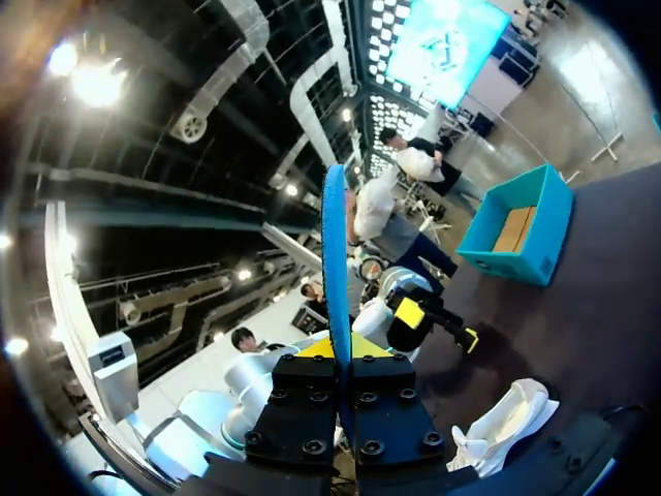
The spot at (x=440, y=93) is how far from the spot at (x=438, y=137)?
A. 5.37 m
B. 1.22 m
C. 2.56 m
A. 5.37 m
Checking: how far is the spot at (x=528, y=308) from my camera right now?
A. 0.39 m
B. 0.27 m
A. 0.39 m
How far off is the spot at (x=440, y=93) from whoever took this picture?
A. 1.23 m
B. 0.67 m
A. 1.23 m
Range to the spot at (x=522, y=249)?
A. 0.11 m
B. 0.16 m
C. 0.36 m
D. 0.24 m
C. 0.36 m
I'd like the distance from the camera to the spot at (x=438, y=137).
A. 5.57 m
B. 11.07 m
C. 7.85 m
A. 5.57 m
